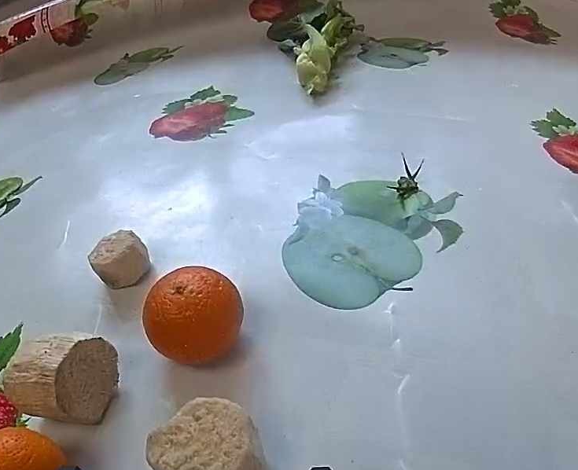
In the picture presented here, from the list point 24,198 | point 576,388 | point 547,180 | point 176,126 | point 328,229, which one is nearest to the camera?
point 576,388

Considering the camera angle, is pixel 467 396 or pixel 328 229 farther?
pixel 328 229

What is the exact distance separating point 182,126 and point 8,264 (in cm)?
15.2

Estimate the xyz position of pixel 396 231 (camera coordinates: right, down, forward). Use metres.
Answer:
(0.049, -0.003, 0.219)

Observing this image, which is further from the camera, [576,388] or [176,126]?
[176,126]

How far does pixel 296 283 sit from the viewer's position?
0.200 meters

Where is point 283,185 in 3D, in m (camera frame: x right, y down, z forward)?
(-0.002, -0.026, 0.256)

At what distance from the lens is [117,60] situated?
1.663 feet

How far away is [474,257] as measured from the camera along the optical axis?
203 millimetres

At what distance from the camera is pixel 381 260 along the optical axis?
20.6 centimetres

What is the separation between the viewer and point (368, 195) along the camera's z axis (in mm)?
242

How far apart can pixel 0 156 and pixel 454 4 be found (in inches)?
18.73

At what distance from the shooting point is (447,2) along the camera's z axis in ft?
1.538

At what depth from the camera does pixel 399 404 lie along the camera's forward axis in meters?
0.153

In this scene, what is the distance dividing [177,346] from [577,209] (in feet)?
0.692

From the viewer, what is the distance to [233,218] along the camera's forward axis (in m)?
0.239

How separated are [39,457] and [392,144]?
241mm
